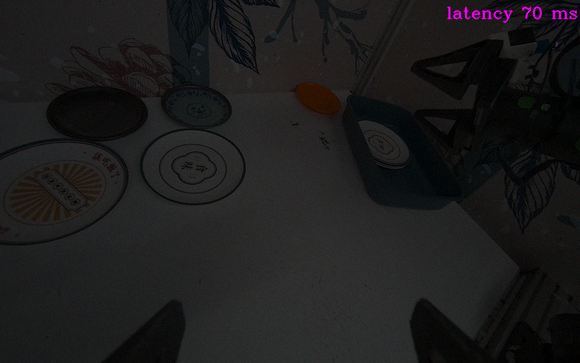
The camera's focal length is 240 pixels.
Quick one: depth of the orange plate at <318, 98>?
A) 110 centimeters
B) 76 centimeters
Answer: B
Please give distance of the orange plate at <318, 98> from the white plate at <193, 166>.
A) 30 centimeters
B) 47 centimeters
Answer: B
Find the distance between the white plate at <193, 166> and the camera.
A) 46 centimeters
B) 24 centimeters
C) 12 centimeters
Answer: A
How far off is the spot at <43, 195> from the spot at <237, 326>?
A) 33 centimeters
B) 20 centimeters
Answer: A
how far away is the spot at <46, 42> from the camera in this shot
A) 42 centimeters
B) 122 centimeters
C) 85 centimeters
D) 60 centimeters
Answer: A
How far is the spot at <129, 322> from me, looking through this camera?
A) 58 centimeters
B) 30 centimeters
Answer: B
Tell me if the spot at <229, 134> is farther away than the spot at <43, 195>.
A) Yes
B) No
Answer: A
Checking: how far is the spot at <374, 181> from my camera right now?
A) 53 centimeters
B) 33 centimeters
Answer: A
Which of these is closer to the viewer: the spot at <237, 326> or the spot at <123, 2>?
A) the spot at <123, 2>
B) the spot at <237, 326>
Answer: B
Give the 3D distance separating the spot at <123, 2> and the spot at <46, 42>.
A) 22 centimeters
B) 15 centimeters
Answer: B
